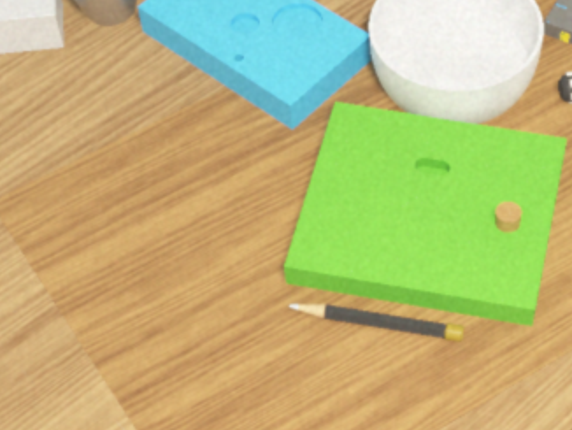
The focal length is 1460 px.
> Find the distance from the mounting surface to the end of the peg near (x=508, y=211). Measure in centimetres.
around 1.2 centimeters
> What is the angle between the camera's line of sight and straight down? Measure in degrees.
around 37 deg
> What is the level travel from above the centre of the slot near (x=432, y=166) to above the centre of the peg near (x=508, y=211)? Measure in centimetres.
around 6.8 centimeters
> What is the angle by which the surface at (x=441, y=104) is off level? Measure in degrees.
around 85 deg
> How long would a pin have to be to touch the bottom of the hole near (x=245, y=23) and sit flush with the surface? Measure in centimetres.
around 0.6 centimeters
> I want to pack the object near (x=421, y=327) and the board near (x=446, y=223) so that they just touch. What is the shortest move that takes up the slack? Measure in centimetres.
around 1.3 centimeters
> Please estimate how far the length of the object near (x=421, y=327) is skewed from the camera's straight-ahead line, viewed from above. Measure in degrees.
around 72 deg
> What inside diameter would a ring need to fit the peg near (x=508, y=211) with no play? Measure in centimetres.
around 1.7 centimeters
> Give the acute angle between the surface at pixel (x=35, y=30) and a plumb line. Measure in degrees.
around 0 deg
